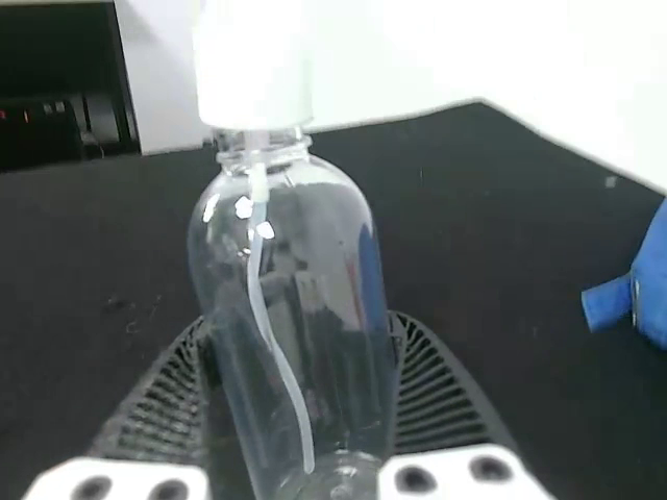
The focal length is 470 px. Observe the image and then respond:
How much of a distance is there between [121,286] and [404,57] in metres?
0.512

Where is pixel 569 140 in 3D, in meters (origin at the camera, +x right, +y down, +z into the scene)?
(0.231, -0.100, 0.452)

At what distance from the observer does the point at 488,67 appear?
0.515 meters

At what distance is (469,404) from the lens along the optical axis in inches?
3.67

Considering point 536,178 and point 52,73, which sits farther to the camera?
point 52,73

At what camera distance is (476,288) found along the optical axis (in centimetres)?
24.9

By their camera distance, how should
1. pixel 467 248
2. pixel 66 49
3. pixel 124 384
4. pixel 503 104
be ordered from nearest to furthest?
pixel 124 384
pixel 467 248
pixel 503 104
pixel 66 49

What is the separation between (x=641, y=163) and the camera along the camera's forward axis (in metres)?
0.400

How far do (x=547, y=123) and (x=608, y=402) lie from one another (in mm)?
344

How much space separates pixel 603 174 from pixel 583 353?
0.622ft

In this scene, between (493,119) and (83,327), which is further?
(493,119)

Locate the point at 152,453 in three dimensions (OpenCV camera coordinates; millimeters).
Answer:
(-31, 37, 84)

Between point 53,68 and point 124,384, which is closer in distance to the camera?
point 124,384

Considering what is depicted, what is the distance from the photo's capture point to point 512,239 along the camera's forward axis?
0.947 ft

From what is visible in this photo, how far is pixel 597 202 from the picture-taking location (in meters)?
0.325

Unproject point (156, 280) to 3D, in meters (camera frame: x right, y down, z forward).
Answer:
(-0.086, 0.018, 0.240)

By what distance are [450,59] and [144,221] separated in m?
0.428

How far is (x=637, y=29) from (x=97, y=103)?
3.662ft

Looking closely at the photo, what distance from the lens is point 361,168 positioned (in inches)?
13.45

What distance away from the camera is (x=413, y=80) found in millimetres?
618

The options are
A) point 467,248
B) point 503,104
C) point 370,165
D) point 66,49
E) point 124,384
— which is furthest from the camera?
point 66,49

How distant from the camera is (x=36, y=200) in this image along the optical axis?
288 millimetres

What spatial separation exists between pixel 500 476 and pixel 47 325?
0.678 ft
